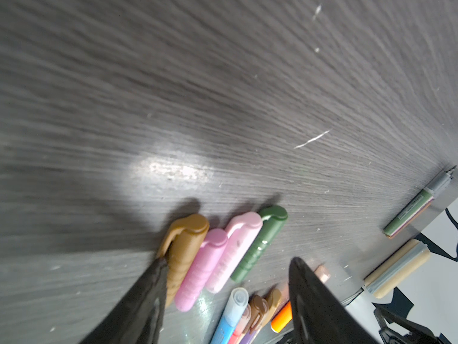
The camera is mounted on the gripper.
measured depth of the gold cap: 92 millimetres.
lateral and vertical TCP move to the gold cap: Left by 19 millimetres, up by 11 millimetres.
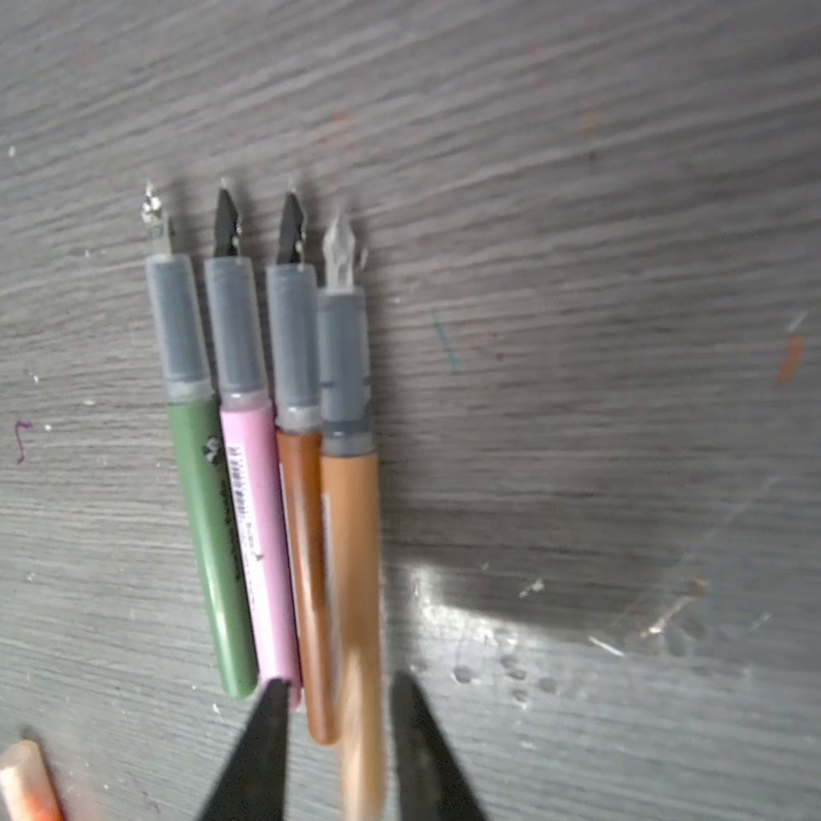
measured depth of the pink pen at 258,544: 113 millimetres.
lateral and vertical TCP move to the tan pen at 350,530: Right by 2 millimetres, up by 24 millimetres.
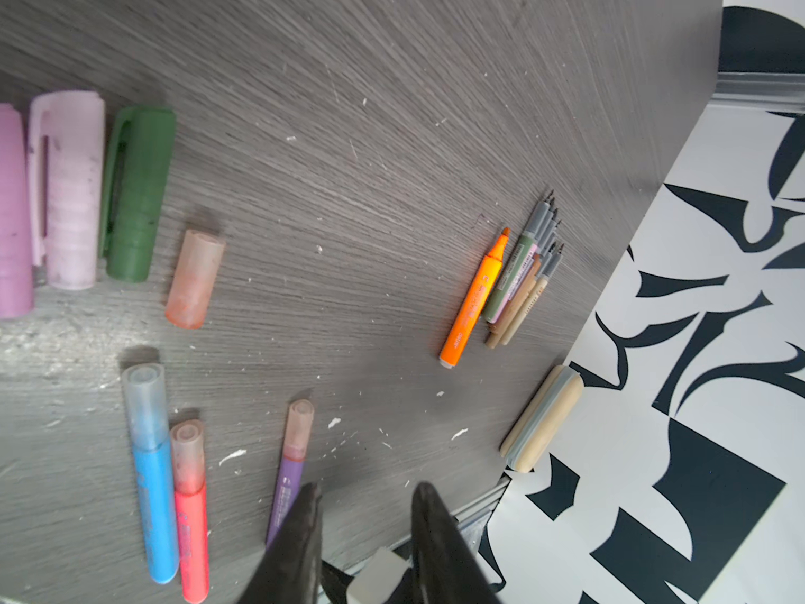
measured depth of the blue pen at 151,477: 168 millimetres.
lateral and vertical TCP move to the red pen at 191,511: Left by 93 millimetres, down by 93 millimetres.
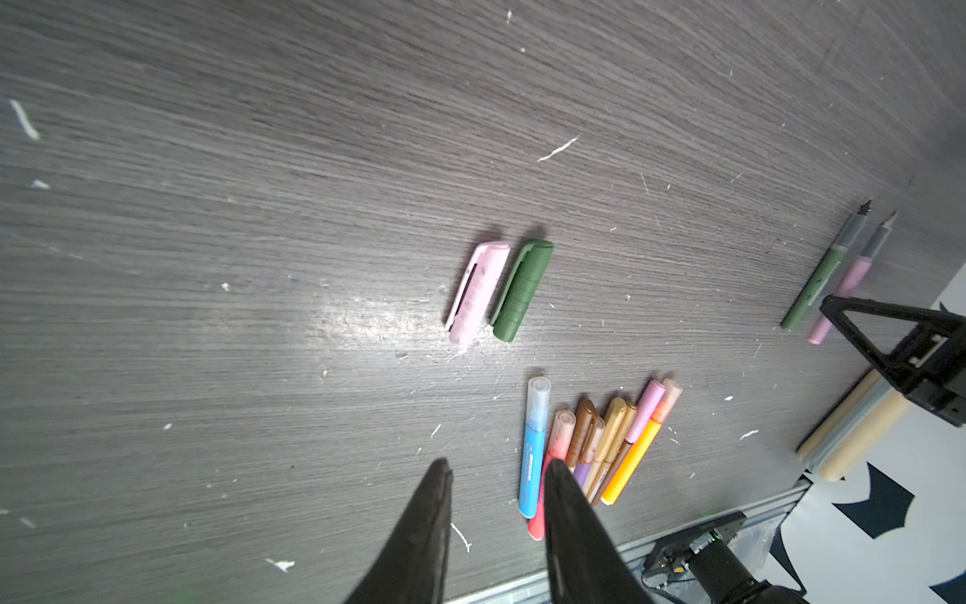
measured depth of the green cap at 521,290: 185 millimetres.
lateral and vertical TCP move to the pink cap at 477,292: Left by 7 millimetres, up by 8 millimetres.
